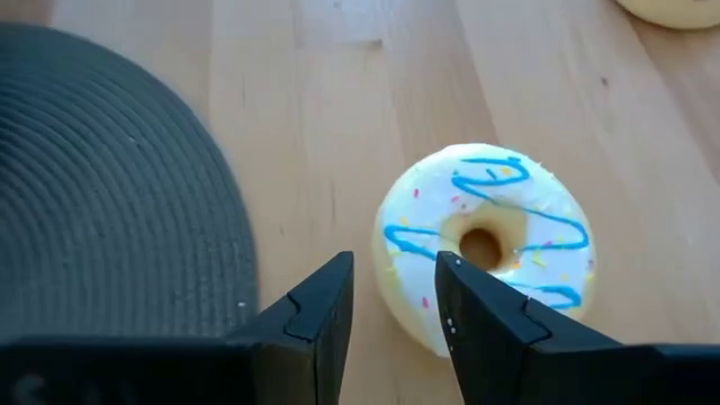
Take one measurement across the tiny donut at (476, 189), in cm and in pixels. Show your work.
Real size ≈ 7.7 cm
Edges: (376, 272), (582, 212)
Size in the image = √((582 − 376)² + (272 − 212)²) = 215 px
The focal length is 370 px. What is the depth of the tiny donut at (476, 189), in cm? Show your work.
Distance = focal length × real size / size in the image = 370 × 7.7 / 215 = 13.3 cm
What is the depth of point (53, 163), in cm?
17.1
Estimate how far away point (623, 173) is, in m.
0.168
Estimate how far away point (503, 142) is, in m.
0.175
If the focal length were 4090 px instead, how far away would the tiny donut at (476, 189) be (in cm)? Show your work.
Distance = focal length × real size / size in the image = 4090 × 7.7 / 215 = 146.5 cm
